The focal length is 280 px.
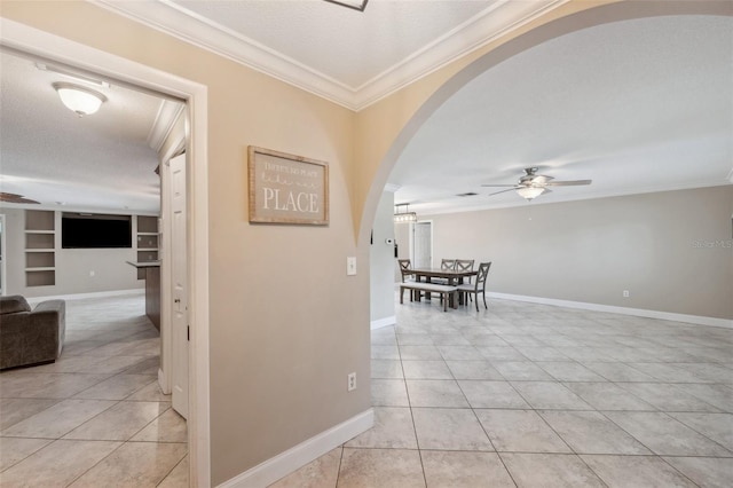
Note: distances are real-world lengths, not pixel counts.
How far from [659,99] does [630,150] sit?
1.42 meters

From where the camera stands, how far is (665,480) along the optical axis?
1.65 metres

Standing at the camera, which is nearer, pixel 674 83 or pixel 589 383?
pixel 674 83

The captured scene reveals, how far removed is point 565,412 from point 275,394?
2.30 metres

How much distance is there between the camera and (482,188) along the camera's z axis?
5441 mm

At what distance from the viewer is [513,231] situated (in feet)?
22.6

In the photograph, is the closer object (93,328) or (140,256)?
(93,328)

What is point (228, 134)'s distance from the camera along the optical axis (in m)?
1.46

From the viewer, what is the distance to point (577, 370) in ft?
10.1

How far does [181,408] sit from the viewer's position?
225cm

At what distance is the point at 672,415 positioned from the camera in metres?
2.27

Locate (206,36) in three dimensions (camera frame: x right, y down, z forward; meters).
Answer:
(-0.77, -1.00, 1.36)

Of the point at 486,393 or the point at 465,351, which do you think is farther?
the point at 465,351

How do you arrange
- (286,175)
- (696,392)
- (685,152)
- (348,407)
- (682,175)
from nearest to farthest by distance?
(286,175) < (348,407) < (696,392) < (685,152) < (682,175)

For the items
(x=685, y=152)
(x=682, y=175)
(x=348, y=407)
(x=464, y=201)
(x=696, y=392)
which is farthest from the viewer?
(x=464, y=201)

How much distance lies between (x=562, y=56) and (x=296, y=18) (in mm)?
1527

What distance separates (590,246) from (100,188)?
9163 millimetres

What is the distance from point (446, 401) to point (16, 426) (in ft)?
10.9

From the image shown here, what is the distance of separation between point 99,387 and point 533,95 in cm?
454

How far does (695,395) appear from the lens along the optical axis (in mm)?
2547

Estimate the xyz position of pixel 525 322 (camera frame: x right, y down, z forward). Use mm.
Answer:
(2794, 1382, 4988)

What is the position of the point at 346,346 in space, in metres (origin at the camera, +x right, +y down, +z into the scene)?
(-0.14, 0.71, 1.97)

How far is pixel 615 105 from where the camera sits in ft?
7.42
